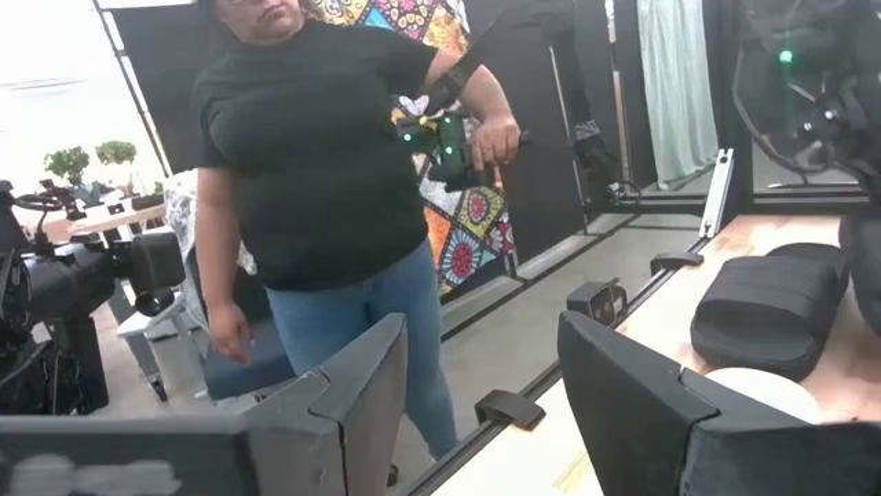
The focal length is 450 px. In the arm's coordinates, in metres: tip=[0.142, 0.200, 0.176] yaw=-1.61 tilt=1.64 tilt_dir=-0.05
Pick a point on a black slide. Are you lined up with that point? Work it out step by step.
Black slide: at (775, 294)
Spot straight below the gripper: below the image
Error right in the image ≈ 0.249 m
Error up in the image ≈ 0.252 m
Image right, in the arm's axes = (cos(yaw), sin(yaw)) = (cos(-1.61), sin(-1.61)) = (-0.039, -0.999)
Image up, in the arm's axes = (-sin(yaw), cos(yaw)) = (0.999, -0.039)
Move = error right * image right + error up * image up = 0.249 * (-0.039, -0.999) + 0.252 * (0.999, -0.039) = (0.242, -0.259) m
New position = tip + move = (0.142, 0.200) + (0.242, -0.259) = (0.384, -0.059) m
Length of the move = sqrt(0.242^2 + (-0.259)^2) = 0.354 m
Lined up (within 0.02 m)? 0.354 >= 0.02, so no
